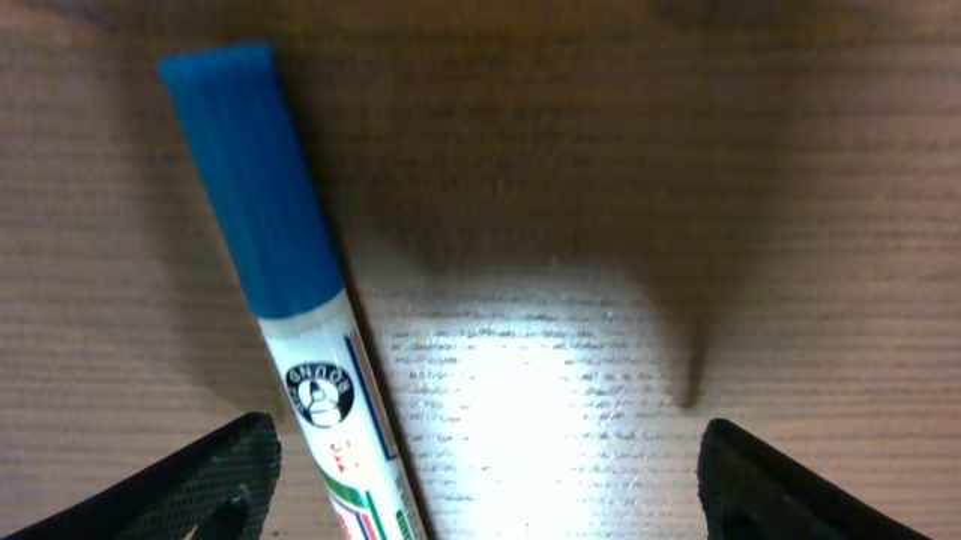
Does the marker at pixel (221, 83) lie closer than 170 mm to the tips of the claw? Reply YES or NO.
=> YES
